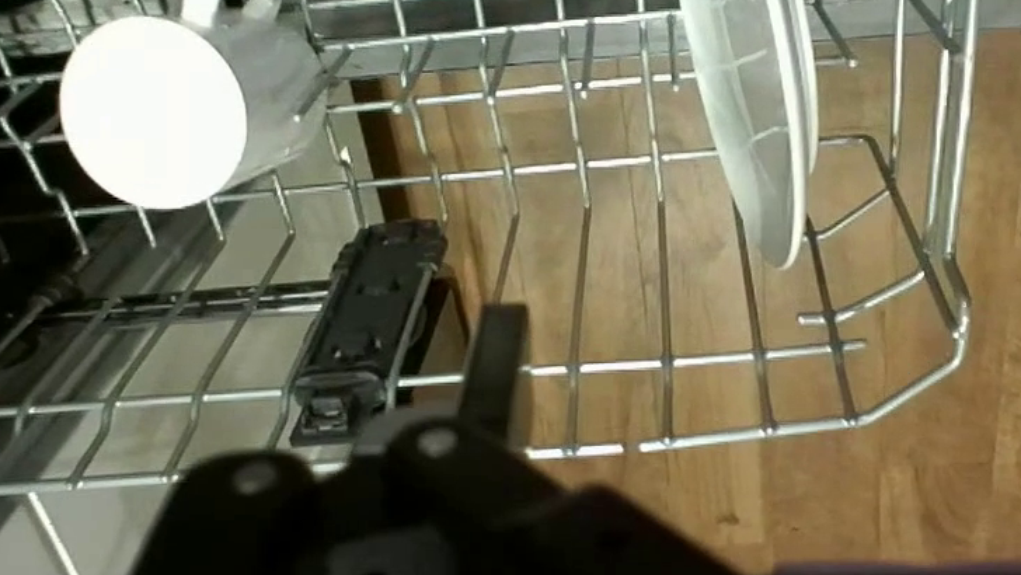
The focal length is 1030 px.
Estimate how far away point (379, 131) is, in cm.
120.7
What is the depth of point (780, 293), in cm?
129.0
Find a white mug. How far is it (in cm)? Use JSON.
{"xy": [152, 112], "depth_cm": 43.5}
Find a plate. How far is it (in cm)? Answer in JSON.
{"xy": [734, 17], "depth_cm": 45.8}
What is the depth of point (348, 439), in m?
0.440
